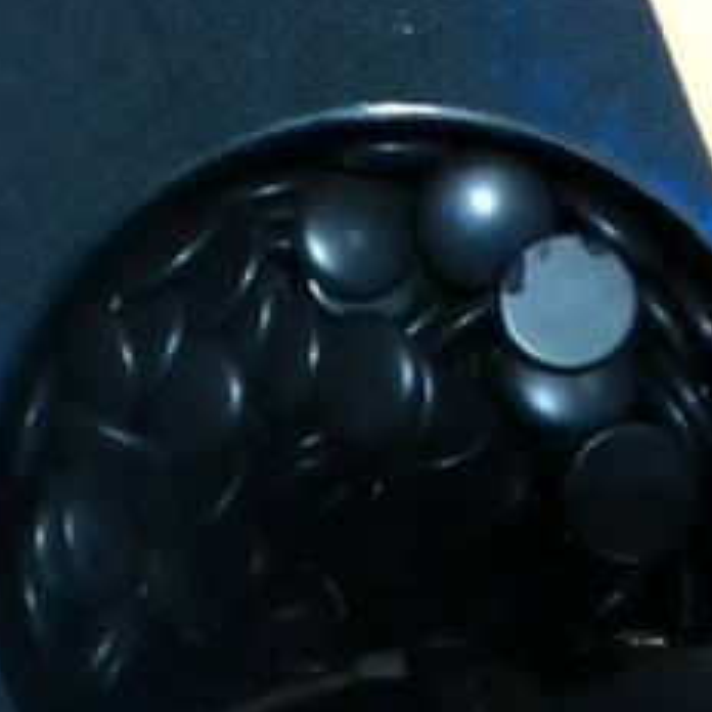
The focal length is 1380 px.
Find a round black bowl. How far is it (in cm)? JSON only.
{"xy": [507, 584], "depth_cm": 21.9}
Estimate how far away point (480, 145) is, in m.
0.211
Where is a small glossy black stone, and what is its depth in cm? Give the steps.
Location: (351, 219)
Opposite edges: (354, 176), (354, 299)
Size in pixels = 299 − 176 = 123 px
Physical size ≈ 1.9 cm
Distance = focal length × physical size ÷ size in pixels = 1380 × 1.9 ÷ 123 = 21.3 cm
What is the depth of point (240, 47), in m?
0.256
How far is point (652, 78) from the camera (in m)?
0.254
